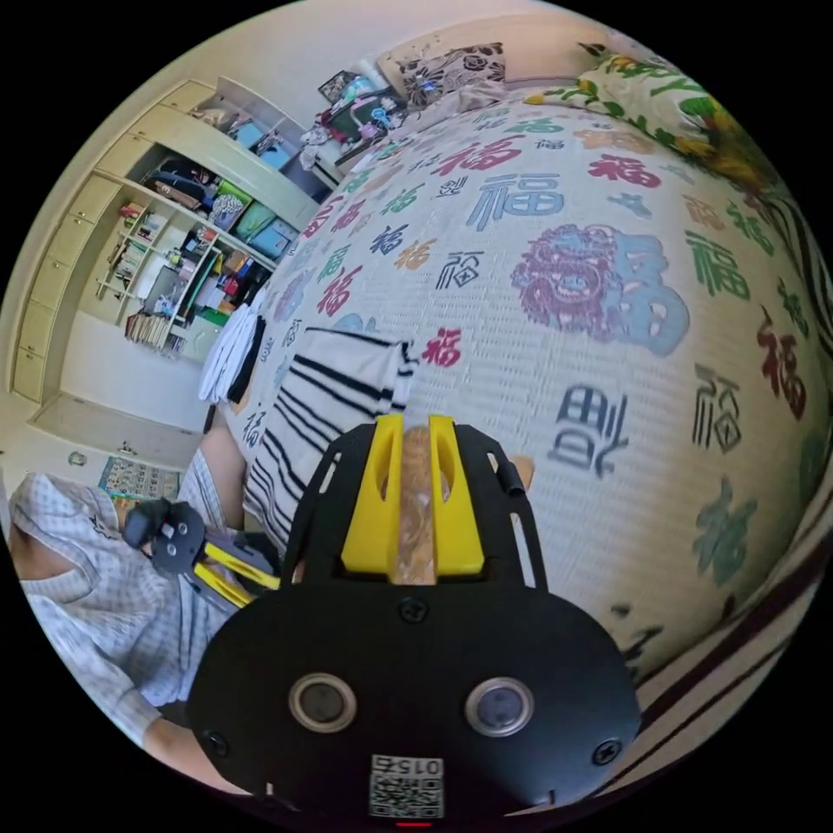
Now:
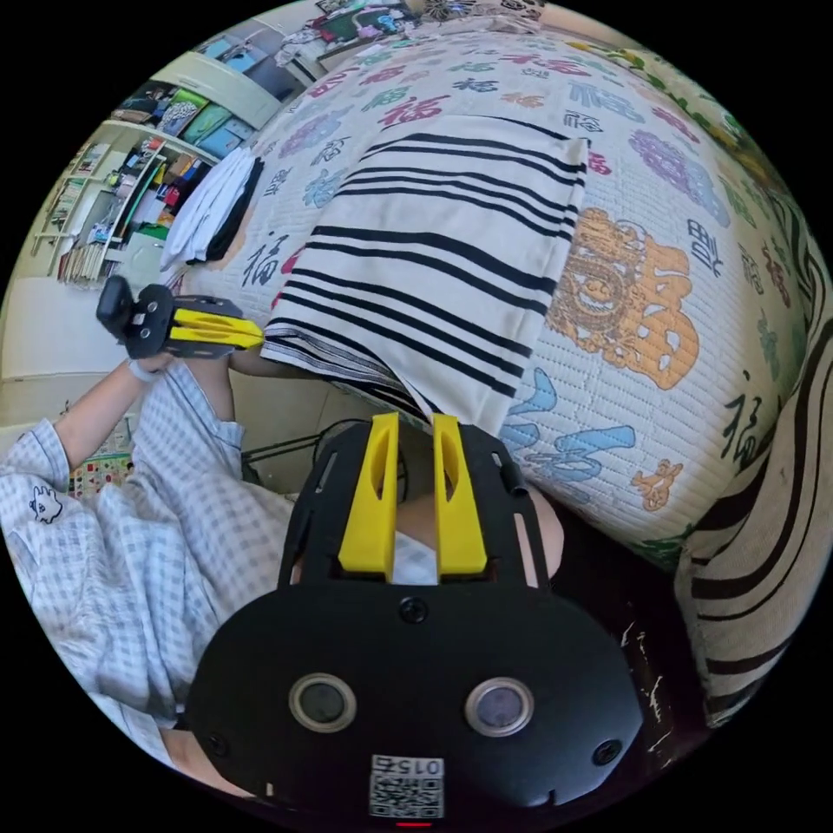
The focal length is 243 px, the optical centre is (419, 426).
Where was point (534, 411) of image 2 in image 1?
hidden
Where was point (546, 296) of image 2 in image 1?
hidden
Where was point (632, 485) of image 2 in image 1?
hidden
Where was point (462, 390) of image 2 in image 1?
hidden
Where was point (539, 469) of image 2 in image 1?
hidden
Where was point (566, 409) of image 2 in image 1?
hidden
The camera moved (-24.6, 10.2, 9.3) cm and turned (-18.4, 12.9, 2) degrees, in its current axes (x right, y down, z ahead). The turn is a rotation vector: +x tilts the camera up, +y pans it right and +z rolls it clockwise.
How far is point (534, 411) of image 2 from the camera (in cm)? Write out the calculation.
Match in image 1: hidden, so can't triangulate
Depth ~ 21.3 cm
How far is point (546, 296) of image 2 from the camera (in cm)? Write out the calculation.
Match in image 1: hidden, so can't triangulate
Depth ~ 17.8 cm
